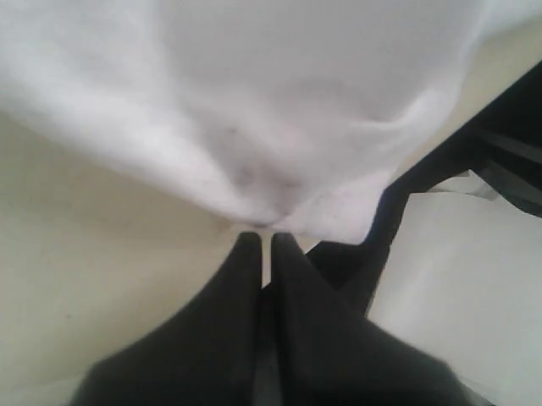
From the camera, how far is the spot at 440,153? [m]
0.242 metres.
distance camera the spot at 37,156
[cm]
9.3 centimetres.
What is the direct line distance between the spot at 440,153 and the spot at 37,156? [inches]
8.3 inches.
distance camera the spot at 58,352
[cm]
13.7 centimetres.
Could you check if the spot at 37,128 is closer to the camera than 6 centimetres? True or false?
False.
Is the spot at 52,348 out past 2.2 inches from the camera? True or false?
True.
